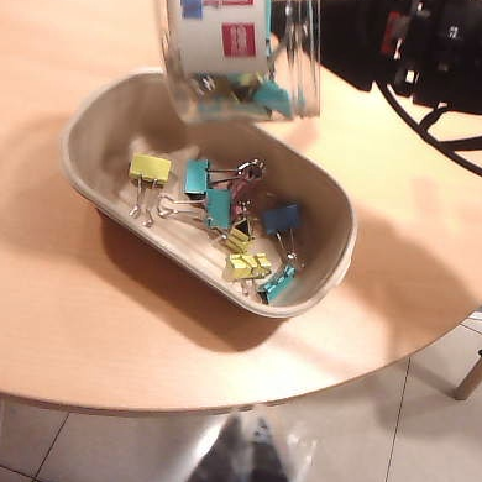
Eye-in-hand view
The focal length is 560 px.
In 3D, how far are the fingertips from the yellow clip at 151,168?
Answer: 30.4 cm
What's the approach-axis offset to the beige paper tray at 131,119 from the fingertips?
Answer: 29.5 cm
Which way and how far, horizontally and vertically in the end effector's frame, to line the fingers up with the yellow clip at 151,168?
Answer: 9.2 cm to the left, then 7.9 cm down
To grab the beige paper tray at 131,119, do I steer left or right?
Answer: left
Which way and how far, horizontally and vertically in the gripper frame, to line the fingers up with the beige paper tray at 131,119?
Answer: 10.5 cm to the left, then 5.0 cm down
